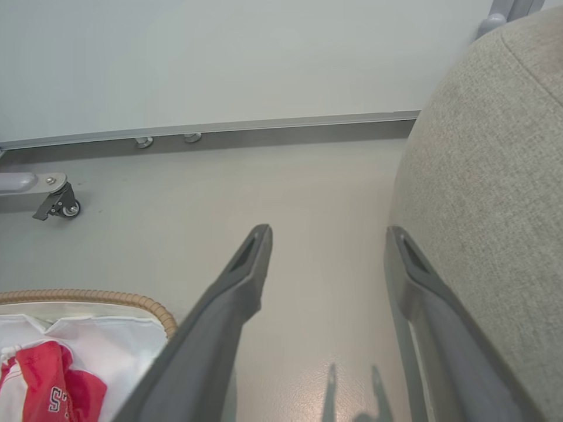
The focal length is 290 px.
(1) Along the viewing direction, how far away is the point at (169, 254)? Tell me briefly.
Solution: I'd estimate 50.1 cm.
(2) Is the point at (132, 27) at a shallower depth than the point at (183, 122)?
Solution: Yes
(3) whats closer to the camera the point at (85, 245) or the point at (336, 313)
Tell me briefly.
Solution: The point at (336, 313), by the look of it.
